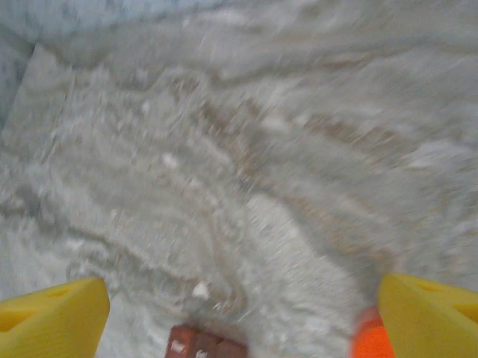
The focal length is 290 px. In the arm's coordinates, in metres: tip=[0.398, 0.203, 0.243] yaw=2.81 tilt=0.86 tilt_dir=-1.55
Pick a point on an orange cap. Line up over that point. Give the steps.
Orange cap: at (370, 343)
Spot straight below the gripper: (328, 285)
Gap right in the image ≈ 0.032 m
Gap up in the image ≈ -0.050 m
Image right, in the arm's axes = (cos(yaw), sin(yaw)) = (cos(2.81), sin(2.81)) = (-0.946, 0.326)
Image up, in the arm's axes = (-sin(yaw), cos(yaw)) = (-0.326, -0.946)
Move = gap right * image right + gap up * image up = 0.032 * (-0.946, 0.326) + (-0.050) * (-0.326, -0.946) = (-0.014, 0.058) m
Target = tip + move = (0.398, 0.203) + (-0.014, 0.058) = (0.384, 0.261) m
Length of the move = sqrt((-0.014)^2 + 0.058^2) = 0.060 m
Lined up already (within 0.02 m)? 0.060 >= 0.02, so no
